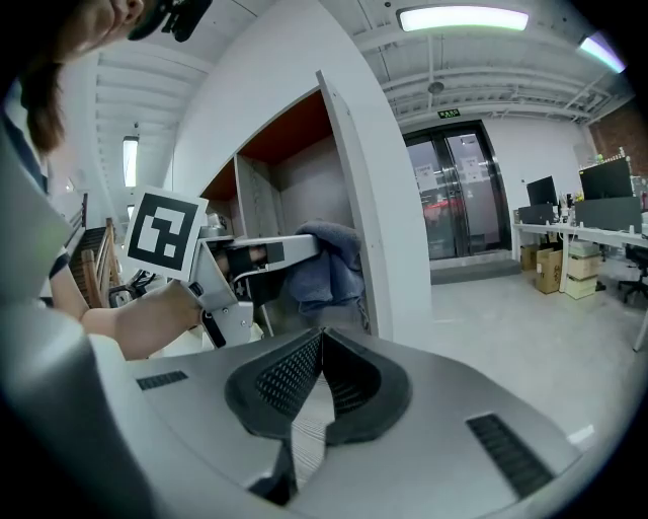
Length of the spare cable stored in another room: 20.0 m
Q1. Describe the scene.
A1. A person is holding a gripper device with a black-and-white marker at an open cabinet, where there is a bluish-grey cloth. The gripper that the camera is on fills the bottom of the view. To the right is a bright office space with glass doors, desks, monitors and boxes.

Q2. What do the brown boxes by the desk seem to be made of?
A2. Cardboard.

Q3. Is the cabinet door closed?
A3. No, it's open.

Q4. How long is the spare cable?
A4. The spare cable is 20.0 m long.

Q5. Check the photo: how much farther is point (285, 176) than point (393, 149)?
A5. 13.9 cm

